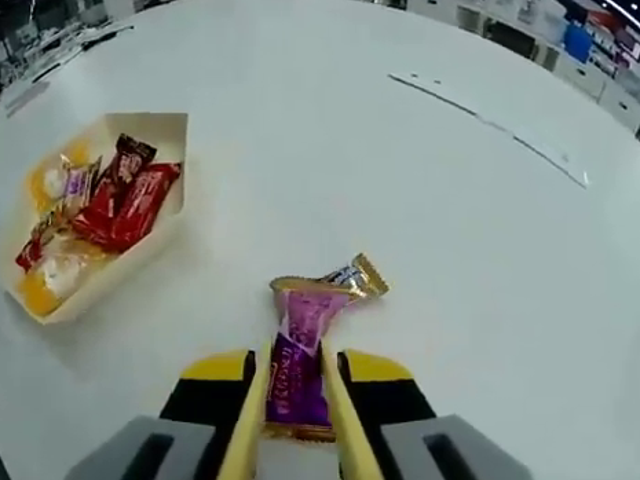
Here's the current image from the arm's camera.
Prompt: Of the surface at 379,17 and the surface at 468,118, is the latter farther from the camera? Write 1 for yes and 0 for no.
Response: 0

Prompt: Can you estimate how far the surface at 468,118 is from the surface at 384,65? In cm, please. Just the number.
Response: 15.6

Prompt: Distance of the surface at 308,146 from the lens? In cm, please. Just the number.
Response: 23.7

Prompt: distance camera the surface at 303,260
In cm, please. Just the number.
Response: 17.4

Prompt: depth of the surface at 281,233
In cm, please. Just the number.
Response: 18.5

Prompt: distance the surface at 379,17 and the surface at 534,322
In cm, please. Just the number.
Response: 77.3

